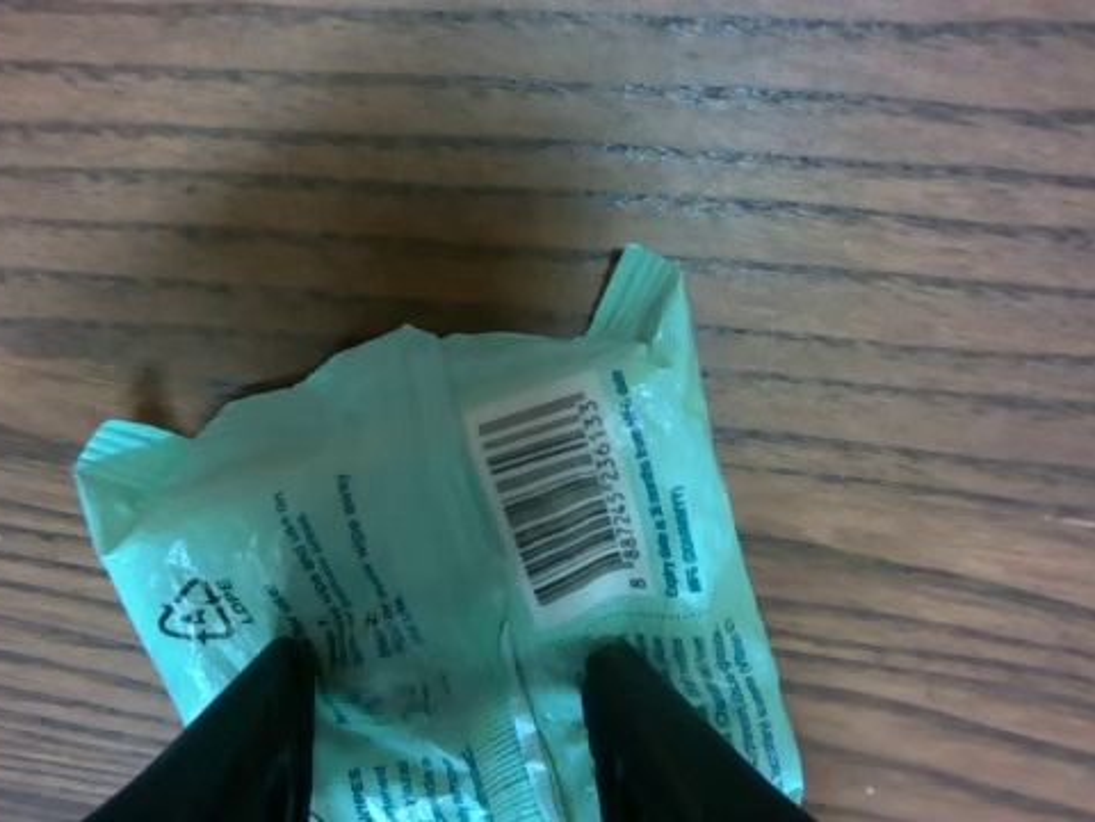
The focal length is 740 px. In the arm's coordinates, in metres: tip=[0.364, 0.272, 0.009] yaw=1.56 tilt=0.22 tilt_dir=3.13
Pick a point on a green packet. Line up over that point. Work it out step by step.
Green packet: pixel (445, 512)
Where the gripper would land: (470, 679)
Gap right in the image: about -0.003 m
Gap up in the image: about 0.024 m
Image right, in the arm's axes = (cos(yaw), sin(yaw)) = (cos(1.56), sin(1.56)) = (0.011, 1.000)
Image up, in the arm's axes = (-sin(yaw), cos(yaw)) = (-1.000, 0.011)
Move = gap right * image right + gap up * image up = -0.003 * (0.011, 1.000) + 0.024 * (-1.000, 0.011) = (-0.024, -0.003) m
Target = tip + move = (0.364, 0.272) + (-0.024, -0.003) = (0.340, 0.269) m
Length of the move = sqrt((-0.024)^2 + (-0.003)^2) = 0.024 m
Lined up before moving (within 0.02 m)? 0.024 >= 0.02, so no
